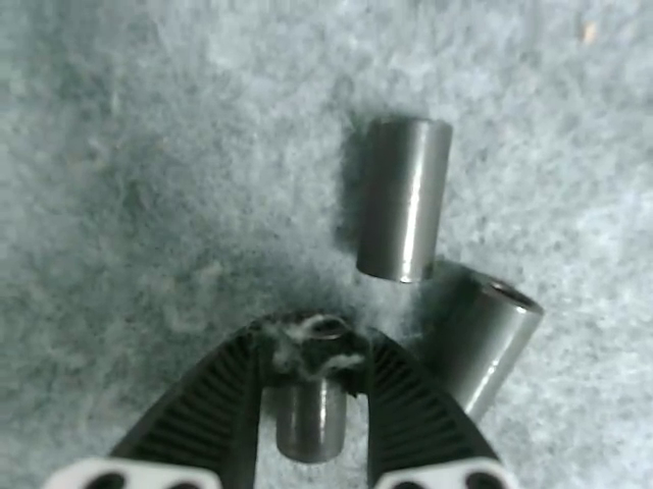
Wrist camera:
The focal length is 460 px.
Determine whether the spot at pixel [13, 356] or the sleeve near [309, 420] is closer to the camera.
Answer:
Pretty sure it's the sleeve near [309, 420].
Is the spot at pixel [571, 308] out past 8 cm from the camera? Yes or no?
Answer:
Yes
